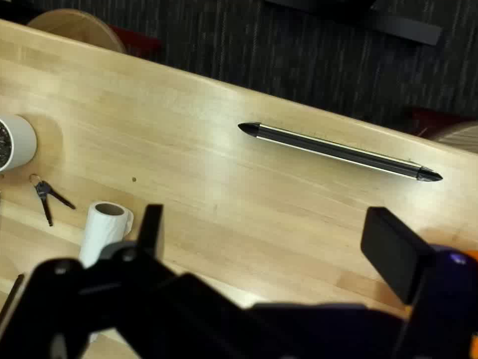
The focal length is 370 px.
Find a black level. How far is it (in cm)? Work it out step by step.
Location: (339, 151)
Endpoints: (238, 125), (442, 178)
Apparent size = sqrt((442 - 238)^2 + (178 - 125)^2) = 211 px
Actual size: about 23.4 cm
Distance = focal length * actual size / apparent size = 370 * 23.4 / 211 = 41.0 cm
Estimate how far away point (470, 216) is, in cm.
43.2
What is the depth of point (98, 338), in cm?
58.0
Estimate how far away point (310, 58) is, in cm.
132.5
